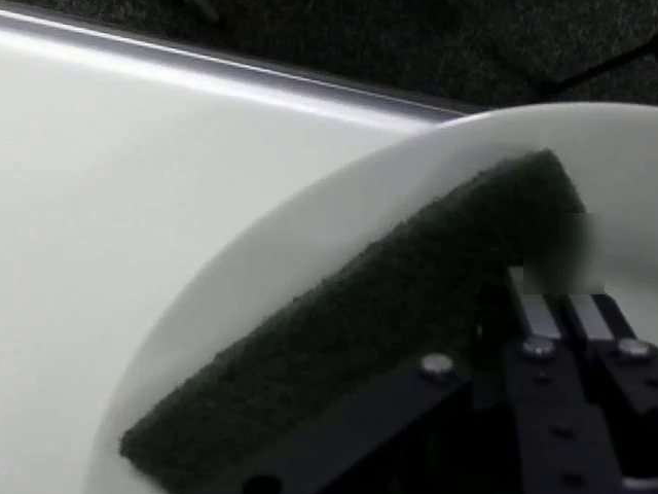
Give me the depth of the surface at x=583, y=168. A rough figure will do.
16cm

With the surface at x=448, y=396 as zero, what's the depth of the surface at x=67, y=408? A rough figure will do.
8cm

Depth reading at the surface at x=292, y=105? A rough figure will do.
17cm

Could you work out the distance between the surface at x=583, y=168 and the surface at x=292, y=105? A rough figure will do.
7cm

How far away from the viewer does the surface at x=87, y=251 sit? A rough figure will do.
18cm

